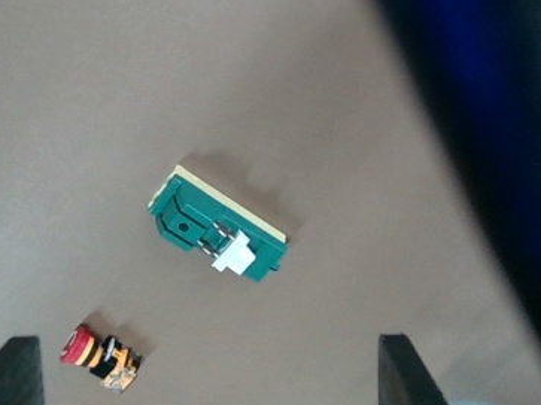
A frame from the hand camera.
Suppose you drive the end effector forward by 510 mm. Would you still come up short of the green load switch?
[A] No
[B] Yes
A
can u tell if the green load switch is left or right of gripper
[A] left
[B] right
A
